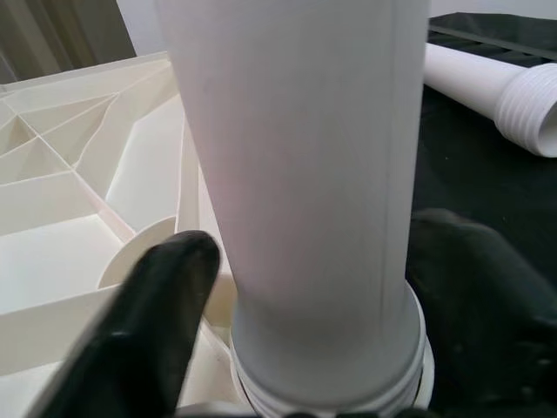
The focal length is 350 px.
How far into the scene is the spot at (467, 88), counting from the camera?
11.4 inches.
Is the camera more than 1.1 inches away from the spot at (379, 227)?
Yes.
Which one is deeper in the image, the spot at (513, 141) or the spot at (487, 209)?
The spot at (513, 141).
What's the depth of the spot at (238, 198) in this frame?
2.4 inches.
